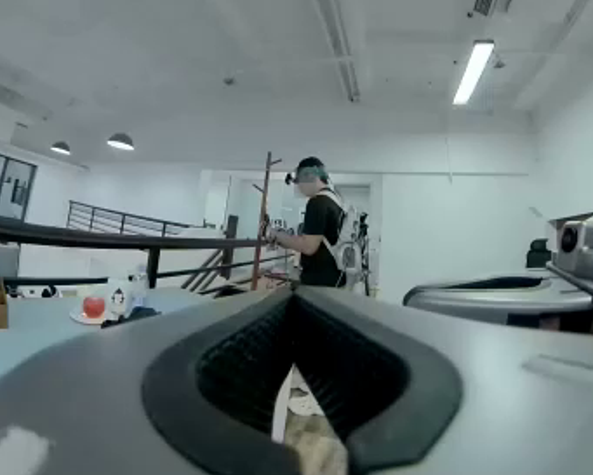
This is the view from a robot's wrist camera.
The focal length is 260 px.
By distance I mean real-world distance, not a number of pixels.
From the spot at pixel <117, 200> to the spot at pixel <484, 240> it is 7.5 m.
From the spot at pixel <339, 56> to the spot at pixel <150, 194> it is 4.8 m.
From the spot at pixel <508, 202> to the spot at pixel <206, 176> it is 5.4 m.
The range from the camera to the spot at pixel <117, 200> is 5.6 m.
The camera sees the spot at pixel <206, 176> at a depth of 5.1 m.
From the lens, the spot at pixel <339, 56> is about 2.8 m away.
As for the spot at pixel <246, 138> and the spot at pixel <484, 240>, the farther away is the spot at pixel <246, 138>.
